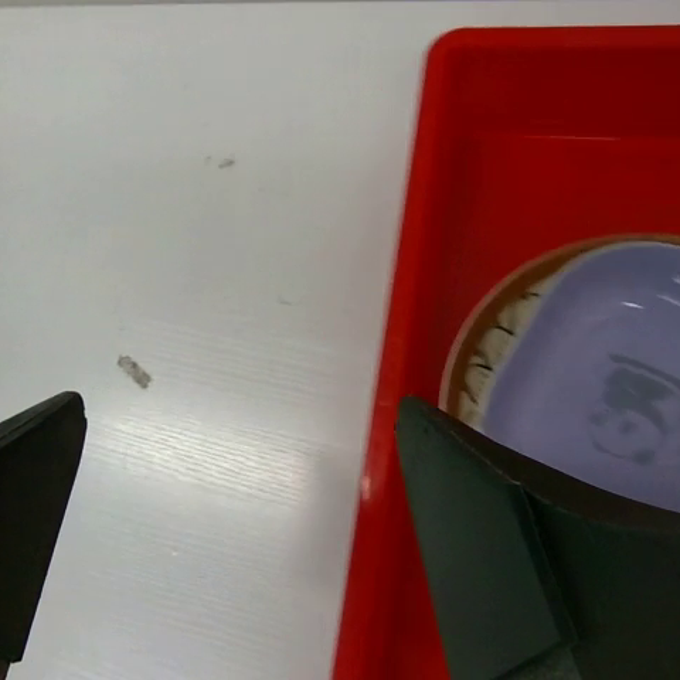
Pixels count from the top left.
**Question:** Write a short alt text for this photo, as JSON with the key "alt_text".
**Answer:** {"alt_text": "A gripper's dark fingers above a white surface and a red tray holding a purple dish on top of a brown-rimmed one"}

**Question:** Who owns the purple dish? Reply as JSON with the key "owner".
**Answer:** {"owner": "can't tell from the photo"}

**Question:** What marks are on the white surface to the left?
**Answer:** A few small greyish-brown scuffs

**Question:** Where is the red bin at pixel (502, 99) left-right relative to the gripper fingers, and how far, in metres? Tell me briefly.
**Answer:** About 0.152 m to the right, I think.

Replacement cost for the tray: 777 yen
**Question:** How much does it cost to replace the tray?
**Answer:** Replacing the tray costs 777 yen.

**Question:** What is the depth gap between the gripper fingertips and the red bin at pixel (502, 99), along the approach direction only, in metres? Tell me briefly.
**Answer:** 0.245 m more.

